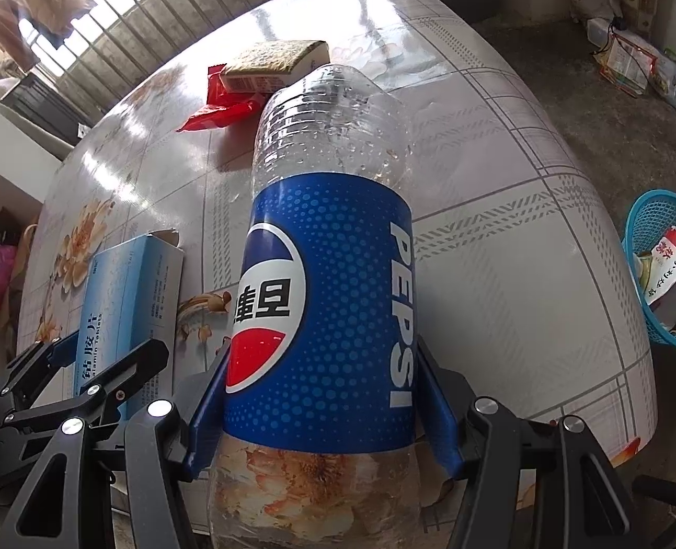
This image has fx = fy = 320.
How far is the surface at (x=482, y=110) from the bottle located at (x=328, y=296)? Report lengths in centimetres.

approximately 15.4 centimetres

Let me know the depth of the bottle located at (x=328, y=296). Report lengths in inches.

approximately 3.3 inches

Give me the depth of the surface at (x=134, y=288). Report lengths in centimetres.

approximately 15.8 centimetres

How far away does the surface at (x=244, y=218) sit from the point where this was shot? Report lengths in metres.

approximately 0.187 metres

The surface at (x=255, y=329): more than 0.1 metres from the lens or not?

no

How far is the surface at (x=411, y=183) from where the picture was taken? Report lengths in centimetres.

approximately 15.6 centimetres

